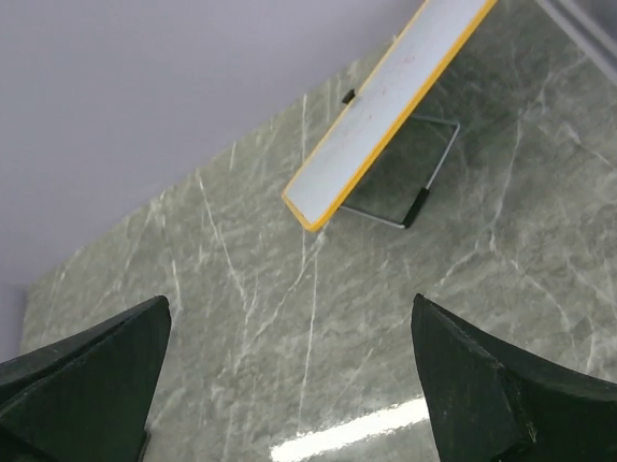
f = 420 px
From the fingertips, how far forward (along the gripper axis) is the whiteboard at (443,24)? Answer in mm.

338 mm

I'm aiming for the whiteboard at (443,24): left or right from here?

right

